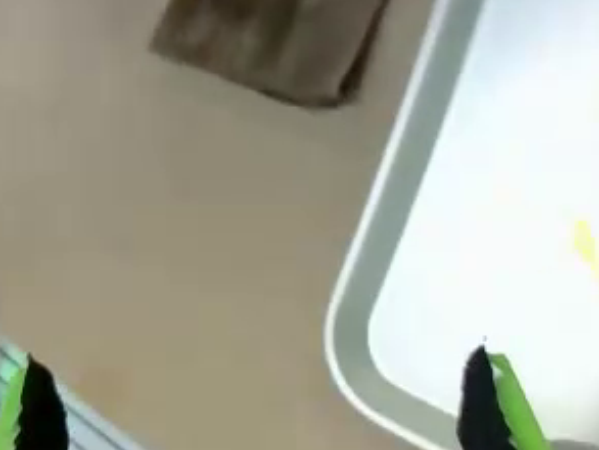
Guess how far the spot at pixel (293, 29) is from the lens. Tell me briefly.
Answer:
I'd estimate 44.3 cm.
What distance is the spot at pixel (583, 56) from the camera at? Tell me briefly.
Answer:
Maybe 36.8 cm.
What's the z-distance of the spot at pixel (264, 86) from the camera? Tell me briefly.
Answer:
The depth is 44.8 cm.
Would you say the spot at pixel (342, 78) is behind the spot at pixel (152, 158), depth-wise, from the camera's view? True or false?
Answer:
false
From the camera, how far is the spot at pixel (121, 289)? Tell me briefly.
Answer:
51.6 cm, roughly.
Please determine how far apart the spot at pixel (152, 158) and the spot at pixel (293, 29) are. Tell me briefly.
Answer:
Around 13.9 cm.
